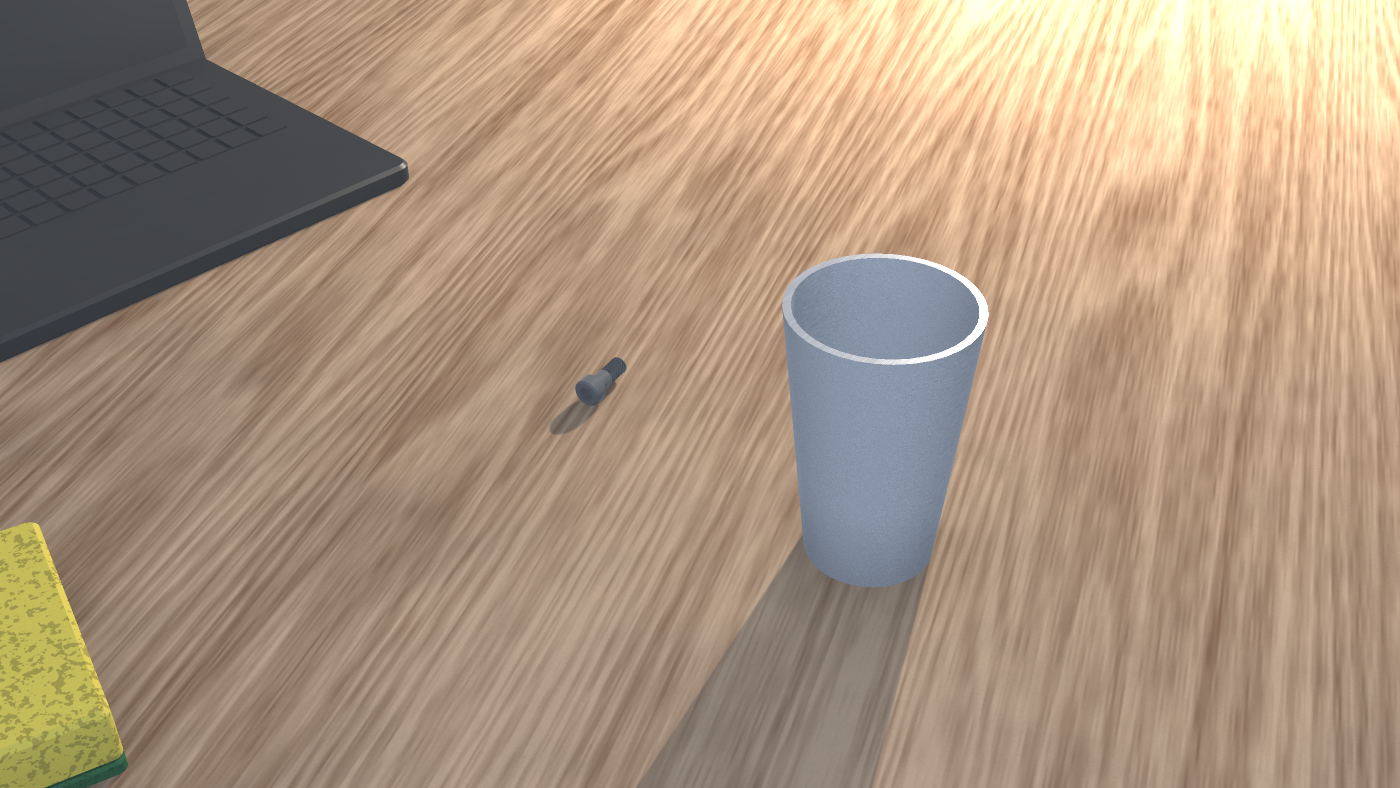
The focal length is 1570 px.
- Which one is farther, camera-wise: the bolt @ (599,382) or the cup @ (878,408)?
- the bolt
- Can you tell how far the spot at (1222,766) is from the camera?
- 51.5cm
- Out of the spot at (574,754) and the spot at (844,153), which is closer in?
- the spot at (574,754)
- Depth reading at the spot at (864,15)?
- 102.8cm
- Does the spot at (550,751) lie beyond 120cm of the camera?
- no
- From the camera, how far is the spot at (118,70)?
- 91.9cm
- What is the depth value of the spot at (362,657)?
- 55.9cm
